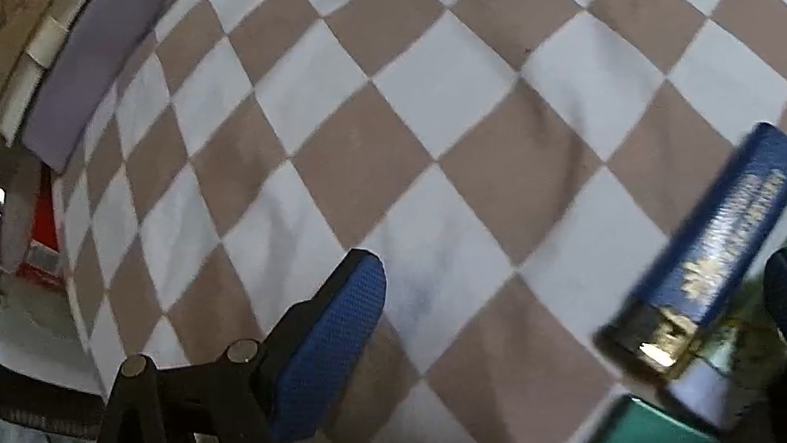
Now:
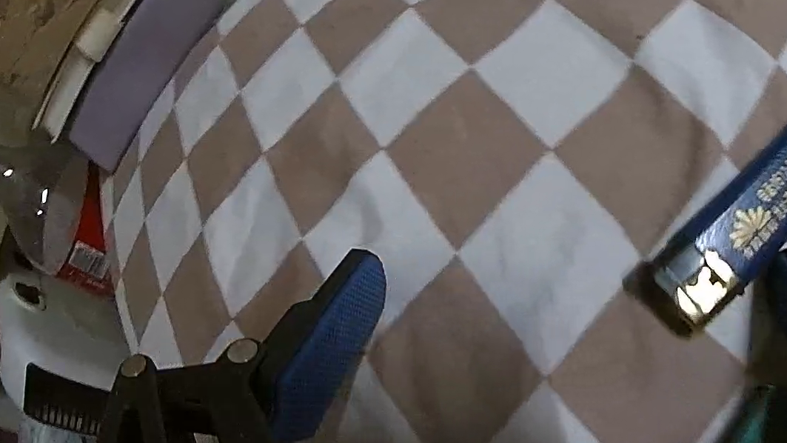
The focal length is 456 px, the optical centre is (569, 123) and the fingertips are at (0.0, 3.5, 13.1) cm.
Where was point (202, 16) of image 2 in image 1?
[141, 21]
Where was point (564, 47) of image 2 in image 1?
[456, 60]
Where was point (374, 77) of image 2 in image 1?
[285, 87]
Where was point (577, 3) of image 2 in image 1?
[472, 16]
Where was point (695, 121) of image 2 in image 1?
[573, 135]
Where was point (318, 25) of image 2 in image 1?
[240, 35]
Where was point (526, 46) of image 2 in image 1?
[421, 59]
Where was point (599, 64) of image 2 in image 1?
[486, 78]
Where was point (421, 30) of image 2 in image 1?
[329, 42]
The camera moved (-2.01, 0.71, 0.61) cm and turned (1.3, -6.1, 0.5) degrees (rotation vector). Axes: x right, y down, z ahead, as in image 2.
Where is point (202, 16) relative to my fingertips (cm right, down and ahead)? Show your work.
Same point in image 1: (141, 21)
Lens distortion: too large to triangulate
Estimated depth ≈ 17.3 cm
Right of the camera ≈ -18.9 cm
Down from the camera ≈ -5.5 cm
From the fingertips = (right, down, depth) - fingertips = (-18.9, -5.5, 17.3) - (0.0, 3.5, 13.1) = (-18.9, -9.0, 4.2) cm
Would closing now pinch that exact spot? no
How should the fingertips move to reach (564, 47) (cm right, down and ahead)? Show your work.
Same point in image 1: (456, 60)
Lens distortion: small
Corrected for the turn = (456, 60) rotated by (-1.3, 6.1, -0.5) degrees = (506, 72)
Disparity in x = 506 - 564 = -58 px
Pixels from centre = 506 - 569 = -63 px
Depth = (focal length * move right - pixels from centre * move ahead) / disparity = (456 * (-2.01) - (-63) * 0.61) / (-58) = (-916.56 - (-38.43)) / (-58) = -878.13 / (-58) = 15.1 cm
Right of the camera = (x - centre x) * depth / focal length = (564 - 569) * 15.1 / 456 = -0.2 cm
Down from the camera = (y - centre y) * depth / focal length = (47 - 123) * 15.1 / 456 = -2.5 cm
From the fingertips = (right, down, depth) - fingertips = (-0.2, -2.5, 15.1) - (0.0, 3.5, 13.1) = (-0.2, -6.0, 2.0) cm
Would closing now pinch that exact spot? no
